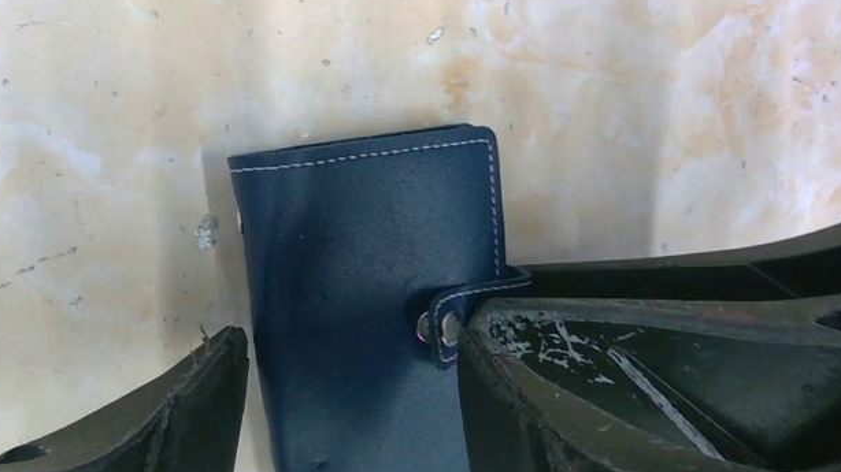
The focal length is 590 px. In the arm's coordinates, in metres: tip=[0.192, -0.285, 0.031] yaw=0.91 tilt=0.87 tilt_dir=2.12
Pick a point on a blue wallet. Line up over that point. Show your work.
Blue wallet: at (371, 212)
Where the gripper would land: (343, 340)
Offset right in the image: about 0.006 m
Offset up in the image: about 0.033 m
Image right, in the arm's axes = (cos(yaw), sin(yaw)) = (cos(0.91), sin(0.91)) = (0.614, 0.790)
Image up, in the arm's axes = (-sin(yaw), cos(yaw)) = (-0.790, 0.614)
Move = offset right * image right + offset up * image up = 0.006 * (0.614, 0.790) + 0.033 * (-0.790, 0.614) = (-0.022, 0.025) m
Goal = tip + move = (0.192, -0.285) + (-0.022, 0.025) = (0.170, -0.260) m
Distance to move = sqrt((-0.022)^2 + 0.025^2) = 0.033 m
Already lined up (within 0.02 m)? 0.033 >= 0.02, so no
